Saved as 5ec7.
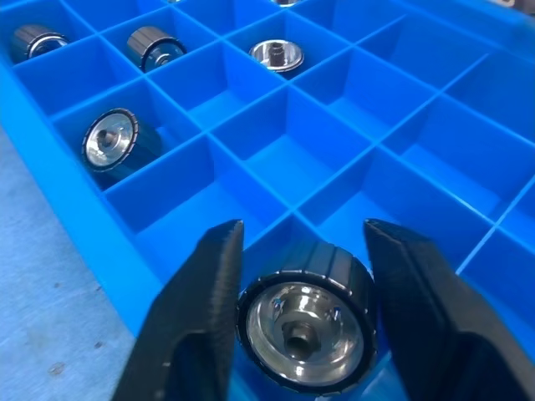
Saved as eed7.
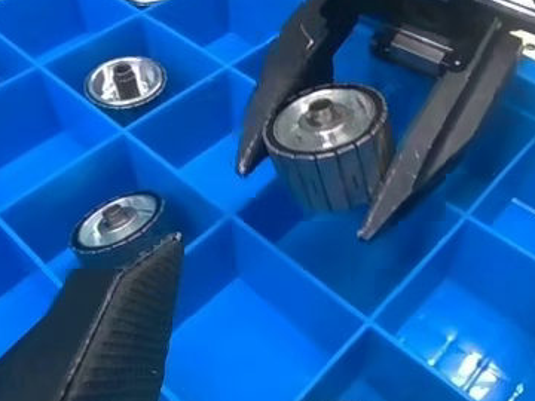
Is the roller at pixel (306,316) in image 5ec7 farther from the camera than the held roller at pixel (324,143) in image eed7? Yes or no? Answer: no
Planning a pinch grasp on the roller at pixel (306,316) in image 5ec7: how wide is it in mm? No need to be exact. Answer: 39 millimeters
